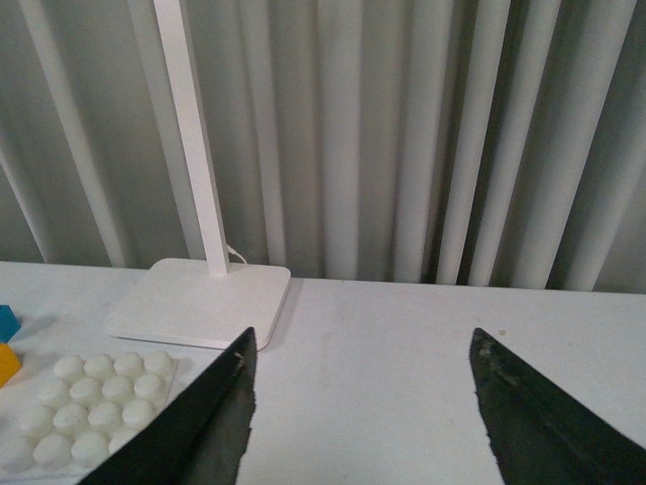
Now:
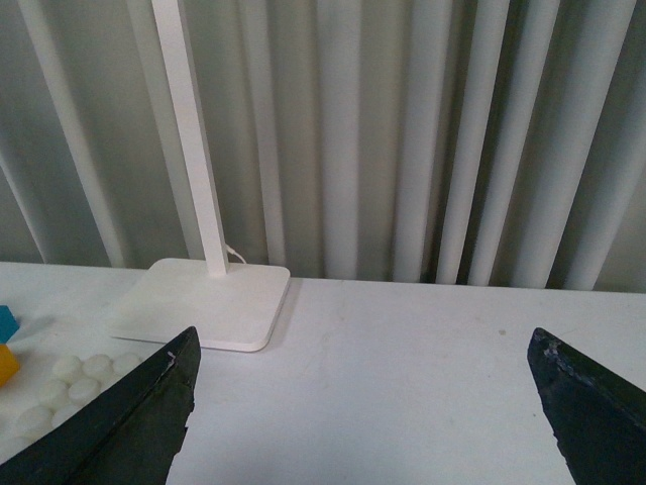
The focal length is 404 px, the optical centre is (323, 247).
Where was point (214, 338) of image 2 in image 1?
[216, 339]
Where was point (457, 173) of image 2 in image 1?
[457, 174]
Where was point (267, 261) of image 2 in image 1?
[268, 261]
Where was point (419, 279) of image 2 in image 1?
[419, 279]
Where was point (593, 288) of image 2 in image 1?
[592, 289]
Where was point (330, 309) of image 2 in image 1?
[330, 309]
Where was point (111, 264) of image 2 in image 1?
[112, 264]
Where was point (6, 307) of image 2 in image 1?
[8, 307]
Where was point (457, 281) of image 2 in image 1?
[458, 282]
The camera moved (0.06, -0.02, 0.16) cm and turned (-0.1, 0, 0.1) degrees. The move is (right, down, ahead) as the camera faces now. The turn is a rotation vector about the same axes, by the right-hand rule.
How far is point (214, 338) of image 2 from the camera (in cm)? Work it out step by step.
Same point in image 1: (216, 339)
Lens distortion: small
Corrected for the turn = (216, 339) rotated by (0.1, 0, -0.1) degrees = (216, 338)
Parallax in x = 216 - 214 = 2 px, too small to triangulate
Estimated depth ≈ 48.5 cm
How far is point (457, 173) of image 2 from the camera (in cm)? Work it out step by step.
Same point in image 1: (457, 174)
Lens distortion: small
Corrected for the turn = (457, 174) rotated by (0.1, 0, -0.1) degrees = (457, 173)
Parallax in x = 457 - 457 = 0 px, too small to triangulate
Estimated depth ≈ 52.9 cm
